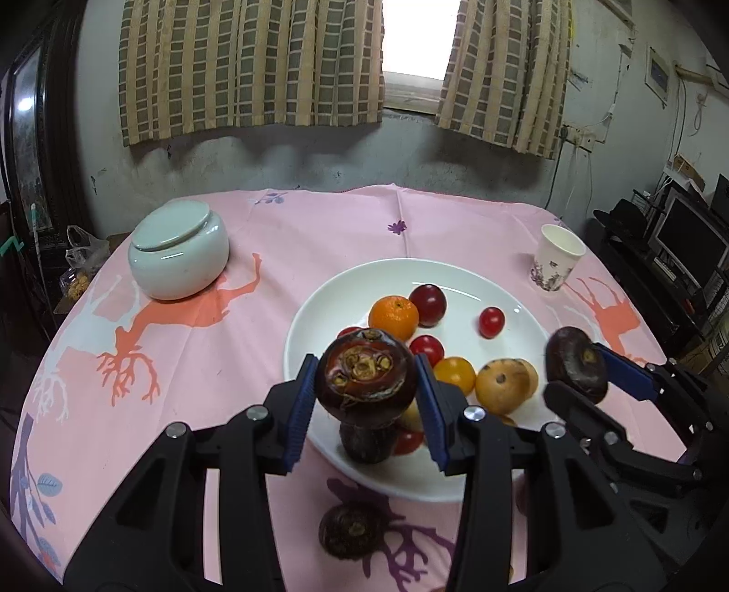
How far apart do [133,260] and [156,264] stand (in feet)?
0.140

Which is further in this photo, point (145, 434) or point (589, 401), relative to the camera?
point (145, 434)

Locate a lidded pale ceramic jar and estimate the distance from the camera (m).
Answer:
(179, 251), 0.251 m

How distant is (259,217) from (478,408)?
41.1cm

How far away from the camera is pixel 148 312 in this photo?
0.857ft

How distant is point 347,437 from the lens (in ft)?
0.540

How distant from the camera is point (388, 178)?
3.015ft

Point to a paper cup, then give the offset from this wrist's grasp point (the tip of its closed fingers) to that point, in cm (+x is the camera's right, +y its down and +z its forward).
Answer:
(557, 260), offset (24.9, -7.2, 16.7)

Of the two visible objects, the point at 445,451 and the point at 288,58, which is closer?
the point at 445,451

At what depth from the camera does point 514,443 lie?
67mm

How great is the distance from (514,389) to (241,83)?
2.866ft

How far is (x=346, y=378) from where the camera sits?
10.1 centimetres

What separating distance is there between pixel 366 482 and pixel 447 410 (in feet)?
0.348

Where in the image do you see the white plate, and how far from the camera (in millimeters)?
(319,301), 265 millimeters

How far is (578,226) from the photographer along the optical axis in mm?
1025

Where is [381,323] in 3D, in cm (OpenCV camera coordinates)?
(1.5, 3.0, 24.5)

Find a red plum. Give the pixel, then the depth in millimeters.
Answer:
(427, 304), 265 millimeters

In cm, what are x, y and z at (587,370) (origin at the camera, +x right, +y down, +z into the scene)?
(11.9, 4.4, 10.9)

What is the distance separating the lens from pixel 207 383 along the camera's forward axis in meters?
0.211

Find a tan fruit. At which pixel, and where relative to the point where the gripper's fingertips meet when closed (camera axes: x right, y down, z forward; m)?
(501, 386), offset (0.101, 0.037, 0.049)

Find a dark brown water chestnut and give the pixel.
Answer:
[367,376]

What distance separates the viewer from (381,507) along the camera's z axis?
15.3cm

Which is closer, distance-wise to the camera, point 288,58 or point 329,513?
point 329,513
